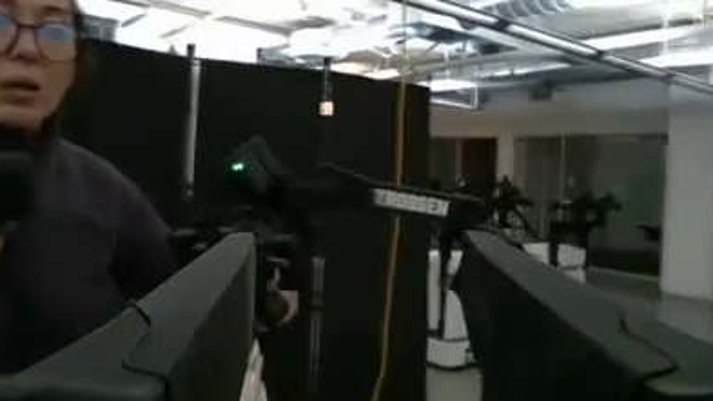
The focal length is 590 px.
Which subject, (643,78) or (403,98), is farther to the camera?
(643,78)

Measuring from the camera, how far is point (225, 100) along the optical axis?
212.2 cm

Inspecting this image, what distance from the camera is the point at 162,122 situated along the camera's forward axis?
6.615 ft

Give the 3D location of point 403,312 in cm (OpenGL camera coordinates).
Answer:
(18.6, -46.2, -250.9)

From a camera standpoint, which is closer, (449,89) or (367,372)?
(367,372)

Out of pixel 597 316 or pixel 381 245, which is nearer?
pixel 597 316

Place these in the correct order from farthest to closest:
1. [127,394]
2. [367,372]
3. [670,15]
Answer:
[670,15] > [367,372] > [127,394]

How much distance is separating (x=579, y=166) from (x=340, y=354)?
11.263 ft

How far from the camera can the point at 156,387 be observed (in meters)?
0.056

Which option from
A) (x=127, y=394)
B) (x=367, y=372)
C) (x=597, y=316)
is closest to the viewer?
(x=127, y=394)

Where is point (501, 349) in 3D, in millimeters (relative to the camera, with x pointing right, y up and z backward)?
(21, -22, -91)

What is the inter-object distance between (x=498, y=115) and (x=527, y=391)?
204.26 inches

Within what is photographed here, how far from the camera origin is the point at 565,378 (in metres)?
0.075

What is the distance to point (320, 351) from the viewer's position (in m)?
2.314

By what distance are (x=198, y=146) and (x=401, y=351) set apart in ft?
3.899

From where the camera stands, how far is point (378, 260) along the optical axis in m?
2.448

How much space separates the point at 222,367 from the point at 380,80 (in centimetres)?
244.5

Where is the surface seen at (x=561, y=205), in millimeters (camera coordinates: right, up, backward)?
(1659, -34, -5007)

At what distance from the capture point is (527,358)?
84 millimetres

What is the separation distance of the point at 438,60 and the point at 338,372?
3.411 metres

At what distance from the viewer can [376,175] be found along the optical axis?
2.431m

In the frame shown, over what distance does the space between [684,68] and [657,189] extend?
0.997 m

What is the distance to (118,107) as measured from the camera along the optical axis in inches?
76.34
